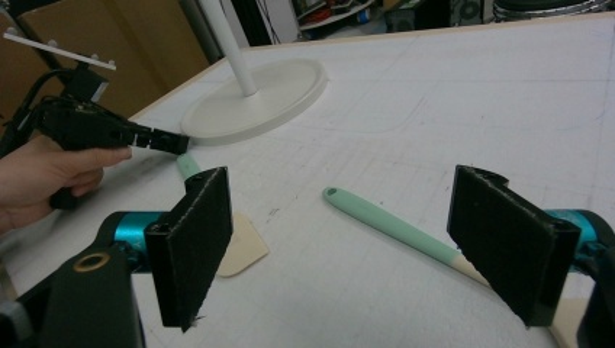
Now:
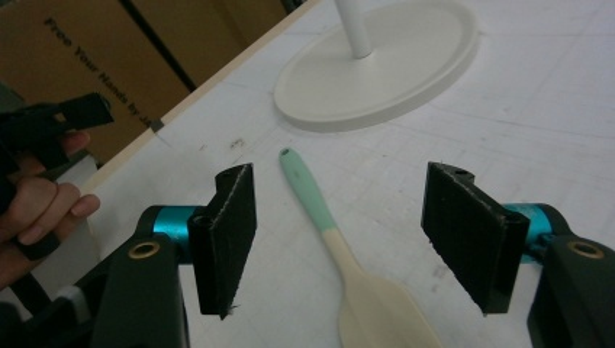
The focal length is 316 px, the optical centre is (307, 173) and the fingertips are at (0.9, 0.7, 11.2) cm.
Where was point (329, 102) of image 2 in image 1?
[222, 124]
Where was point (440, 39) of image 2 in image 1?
[300, 83]
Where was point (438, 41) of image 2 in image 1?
[299, 83]
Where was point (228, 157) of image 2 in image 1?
[139, 170]
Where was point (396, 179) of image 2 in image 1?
[258, 167]
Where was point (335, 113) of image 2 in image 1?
[224, 131]
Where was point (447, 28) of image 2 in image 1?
[306, 76]
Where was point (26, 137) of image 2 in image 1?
out of view
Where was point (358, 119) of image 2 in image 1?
[240, 134]
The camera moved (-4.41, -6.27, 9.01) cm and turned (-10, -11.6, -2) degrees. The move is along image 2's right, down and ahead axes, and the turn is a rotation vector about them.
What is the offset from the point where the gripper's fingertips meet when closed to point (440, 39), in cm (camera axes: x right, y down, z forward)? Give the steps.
Match in image 1: (300, 83)
Lens distortion: small
Without the rotation = (300, 83) rotated by (10, 11.6, 2) degrees = (371, 18)
Shift in x = 371 - 440 = -69 px
Pixels from centre = 371 - 307 = 64 px
Depth = (focal length * move right - pixels from centre * move ahead) / shift = (316 * (-4.41) - 64 * 9.01) / (-69) = (-1393.56 - 576.64) / (-69) = -1970.2 / (-69) = 28.6 cm
Right of the camera = (x - centre x) * depth / focal length = (440 - 307) * 28.6 / 316 = 12.0 cm
Down from the camera = (y - centre y) * depth / focal length = (39 - 173) * 28.6 / 316 = -12.1 cm
Offset = (right, down, depth) - fingertips = (12.0, -12.1, 28.6) - (0.9, 0.7, 11.2) = (11.1, -12.8, 17.4) cm
If I closed now, would that point be between the fingertips? no
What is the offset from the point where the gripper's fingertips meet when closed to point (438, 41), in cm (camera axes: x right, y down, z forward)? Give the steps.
Match in image 1: (299, 83)
Lens distortion: small
Without the rotation = (299, 83) rotated by (10, 11.6, 2) degrees = (370, 18)
Shift in x = 370 - 438 = -68 px
Pixels from centre = 370 - 307 = 63 px
Depth = (focal length * move right - pixels from centre * move ahead) / shift = (316 * (-4.41) - 63 * 9.01) / (-68) = (-1393.56 - 567.63) / (-68) = -1961.19 / (-68) = 28.8 cm
Right of the camera = (x - centre x) * depth / focal length = (438 - 307) * 28.8 / 316 = 11.9 cm
Down from the camera = (y - centre y) * depth / focal length = (41 - 173) * 28.8 / 316 = -12.0 cm
Offset = (right, down, depth) - fingertips = (11.9, -12.0, 28.8) - (0.9, 0.7, 11.2) = (11.0, -12.7, 17.6) cm
If I closed now, would that point be between the fingertips? no
